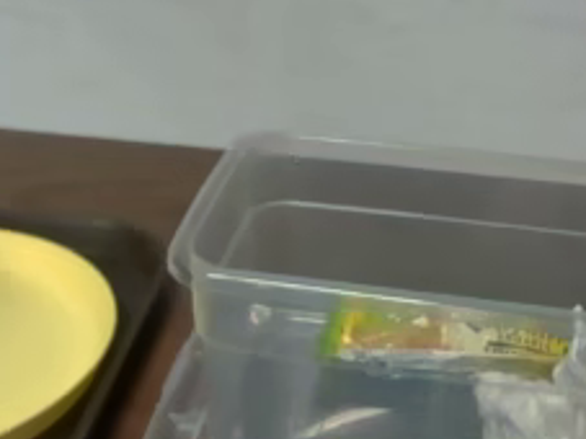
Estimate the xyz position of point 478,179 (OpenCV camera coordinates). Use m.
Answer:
(0.084, -0.018, 0.374)

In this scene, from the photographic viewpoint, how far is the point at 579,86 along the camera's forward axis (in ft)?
1.83

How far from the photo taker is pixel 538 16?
1.782 feet

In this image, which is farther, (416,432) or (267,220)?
(267,220)

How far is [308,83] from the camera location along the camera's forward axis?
589 mm

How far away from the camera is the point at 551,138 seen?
57.8 centimetres

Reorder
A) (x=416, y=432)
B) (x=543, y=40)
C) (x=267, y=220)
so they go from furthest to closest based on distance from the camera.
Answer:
(x=543, y=40)
(x=267, y=220)
(x=416, y=432)

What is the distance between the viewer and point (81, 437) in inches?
12.88

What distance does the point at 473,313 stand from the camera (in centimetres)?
26.4

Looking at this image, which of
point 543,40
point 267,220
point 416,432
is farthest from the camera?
point 543,40

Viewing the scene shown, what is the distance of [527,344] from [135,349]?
0.20m

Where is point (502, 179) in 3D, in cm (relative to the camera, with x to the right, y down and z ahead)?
(9.4, -1.8, 37.3)

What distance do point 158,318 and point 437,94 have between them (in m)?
0.27

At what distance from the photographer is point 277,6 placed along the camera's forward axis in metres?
0.57

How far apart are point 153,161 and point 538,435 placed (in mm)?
378

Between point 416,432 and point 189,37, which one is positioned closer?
point 416,432

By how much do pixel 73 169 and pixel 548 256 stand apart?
337 millimetres

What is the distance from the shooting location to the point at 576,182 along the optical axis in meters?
0.37

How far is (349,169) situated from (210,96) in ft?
0.83

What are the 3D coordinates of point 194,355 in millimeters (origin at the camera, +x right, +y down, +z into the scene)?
(-44, 62, 382)

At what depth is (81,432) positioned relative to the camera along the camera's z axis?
0.33 m

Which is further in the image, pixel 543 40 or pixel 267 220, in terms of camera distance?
pixel 543 40

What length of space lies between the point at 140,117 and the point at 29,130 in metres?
0.09
